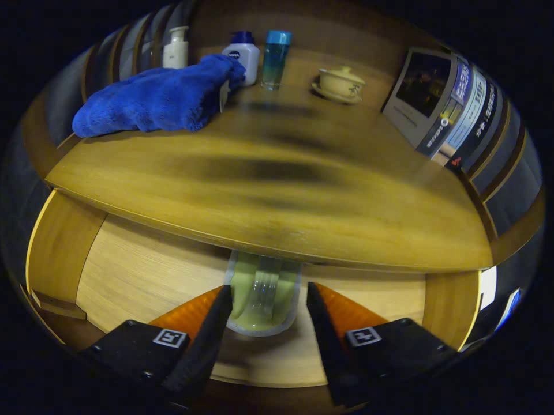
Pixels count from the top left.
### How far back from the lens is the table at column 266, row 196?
The camera is 9.8 cm from the table at column 266, row 196.

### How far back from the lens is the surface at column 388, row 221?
The camera is 10.0 cm from the surface at column 388, row 221.

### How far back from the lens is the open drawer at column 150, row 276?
The camera is 14.6 cm from the open drawer at column 150, row 276.

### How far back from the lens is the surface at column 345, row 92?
The camera is 23.7 cm from the surface at column 345, row 92.

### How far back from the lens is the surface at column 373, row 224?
The camera is 9.7 cm from the surface at column 373, row 224.

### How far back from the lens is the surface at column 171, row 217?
The camera is 8.2 cm from the surface at column 171, row 217.

